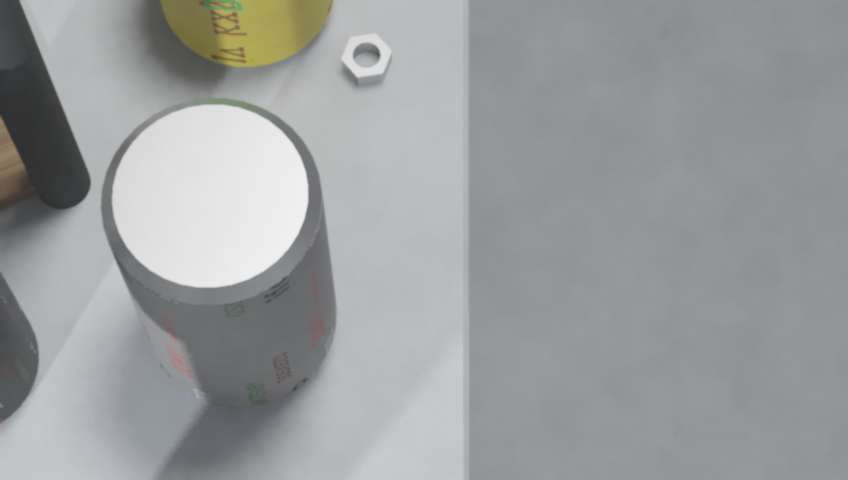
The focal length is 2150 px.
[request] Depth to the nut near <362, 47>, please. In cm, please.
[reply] 78.4 cm
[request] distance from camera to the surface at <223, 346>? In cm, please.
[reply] 67.1 cm
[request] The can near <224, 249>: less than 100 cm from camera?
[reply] yes
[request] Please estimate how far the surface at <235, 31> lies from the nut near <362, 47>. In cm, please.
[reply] 5.4 cm
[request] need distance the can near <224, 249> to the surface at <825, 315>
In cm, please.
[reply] 115.9 cm
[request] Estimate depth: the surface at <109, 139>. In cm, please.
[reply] 77.7 cm
